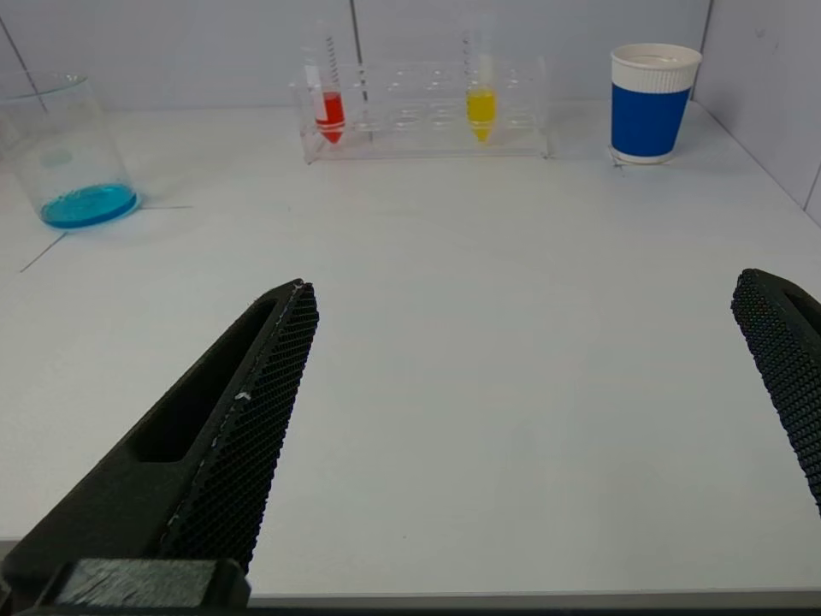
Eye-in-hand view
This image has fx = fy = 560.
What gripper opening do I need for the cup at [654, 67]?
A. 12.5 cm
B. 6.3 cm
B
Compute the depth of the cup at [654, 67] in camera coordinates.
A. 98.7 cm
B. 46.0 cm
B
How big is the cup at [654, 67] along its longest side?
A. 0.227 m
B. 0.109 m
B
